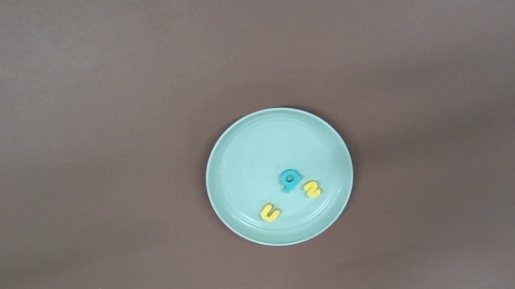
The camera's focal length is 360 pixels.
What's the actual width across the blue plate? 19.7 cm
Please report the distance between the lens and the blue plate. 50.8 cm
